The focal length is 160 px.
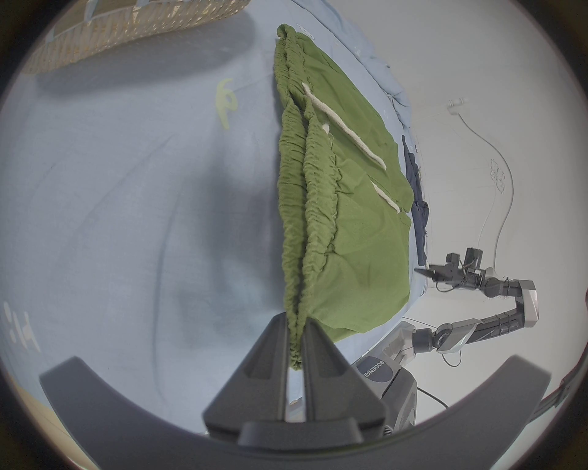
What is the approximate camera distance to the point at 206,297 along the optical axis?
0.088m

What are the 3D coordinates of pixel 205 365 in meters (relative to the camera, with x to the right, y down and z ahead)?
(-0.062, 0.089, 0.080)

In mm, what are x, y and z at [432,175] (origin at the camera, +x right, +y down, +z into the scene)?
(928, -400, 829)

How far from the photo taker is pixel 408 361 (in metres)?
0.353

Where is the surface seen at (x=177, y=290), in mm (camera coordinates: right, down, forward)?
(-69, 33, 77)

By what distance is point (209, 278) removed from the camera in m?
0.091

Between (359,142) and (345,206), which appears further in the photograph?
(359,142)

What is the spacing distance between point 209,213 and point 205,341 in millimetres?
85

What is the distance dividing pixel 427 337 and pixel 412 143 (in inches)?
44.83

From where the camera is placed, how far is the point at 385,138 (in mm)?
257

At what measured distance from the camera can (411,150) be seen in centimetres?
76.2

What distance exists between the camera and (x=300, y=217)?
0.095m

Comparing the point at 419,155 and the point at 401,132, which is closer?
the point at 401,132

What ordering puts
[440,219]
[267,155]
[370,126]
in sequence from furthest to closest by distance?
[440,219] → [370,126] → [267,155]

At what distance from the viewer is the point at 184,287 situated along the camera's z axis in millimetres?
80

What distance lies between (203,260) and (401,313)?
0.544 meters

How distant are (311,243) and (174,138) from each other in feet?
0.360

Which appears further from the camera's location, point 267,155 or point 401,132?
point 401,132

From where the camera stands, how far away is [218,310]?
92 millimetres

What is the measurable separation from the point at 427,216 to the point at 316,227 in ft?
2.545

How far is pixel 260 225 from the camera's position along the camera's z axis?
0.386ft

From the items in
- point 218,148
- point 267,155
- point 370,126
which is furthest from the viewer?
point 370,126

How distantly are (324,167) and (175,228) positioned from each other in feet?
0.326
